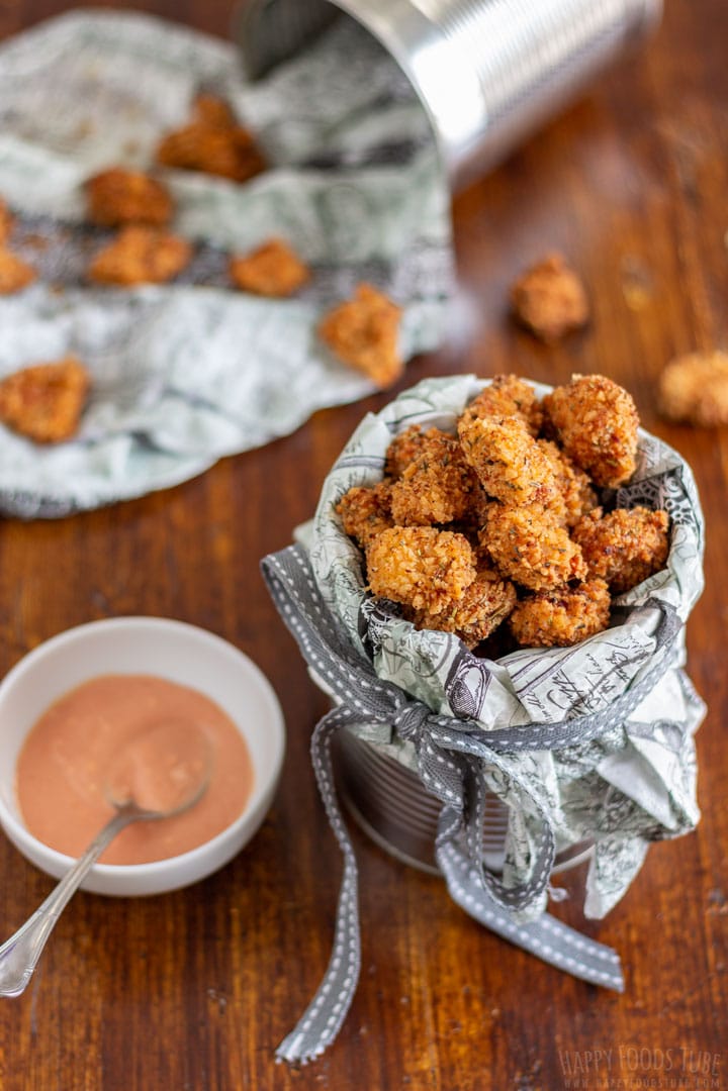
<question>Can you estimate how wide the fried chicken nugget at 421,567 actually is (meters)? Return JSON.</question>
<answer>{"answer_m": 0.027}</answer>
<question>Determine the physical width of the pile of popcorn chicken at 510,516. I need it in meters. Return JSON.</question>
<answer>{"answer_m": 0.074}</answer>
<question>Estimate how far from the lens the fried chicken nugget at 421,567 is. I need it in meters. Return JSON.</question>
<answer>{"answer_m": 0.452}</answer>
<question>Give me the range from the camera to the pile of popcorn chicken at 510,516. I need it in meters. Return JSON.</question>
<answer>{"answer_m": 0.455}</answer>
